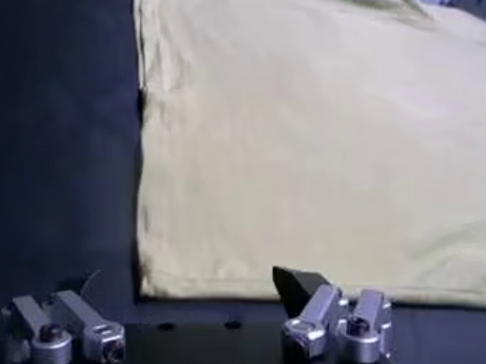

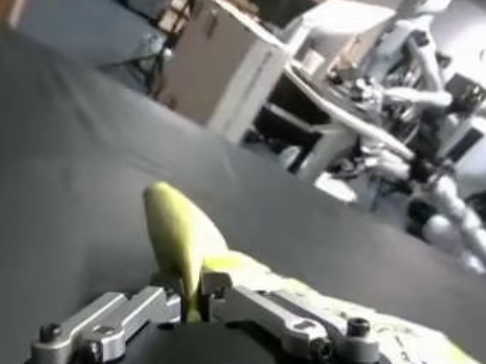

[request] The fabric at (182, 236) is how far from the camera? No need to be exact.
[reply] About 25 cm
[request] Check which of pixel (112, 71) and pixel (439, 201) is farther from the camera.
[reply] Pixel (112, 71)
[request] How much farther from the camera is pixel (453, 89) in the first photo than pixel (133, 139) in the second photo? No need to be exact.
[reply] 9 cm
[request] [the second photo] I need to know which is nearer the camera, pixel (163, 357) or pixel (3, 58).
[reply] Pixel (163, 357)
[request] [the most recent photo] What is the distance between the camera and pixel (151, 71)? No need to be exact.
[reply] About 357 cm
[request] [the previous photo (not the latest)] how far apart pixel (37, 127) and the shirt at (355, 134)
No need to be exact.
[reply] About 26 cm
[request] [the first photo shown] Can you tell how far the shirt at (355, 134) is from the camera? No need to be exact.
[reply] About 41 cm
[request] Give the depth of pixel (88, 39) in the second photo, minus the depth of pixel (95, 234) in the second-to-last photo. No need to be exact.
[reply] 335 cm
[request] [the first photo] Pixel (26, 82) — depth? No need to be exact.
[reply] About 33 cm
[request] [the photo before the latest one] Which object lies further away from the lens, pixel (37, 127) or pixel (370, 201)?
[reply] Pixel (370, 201)
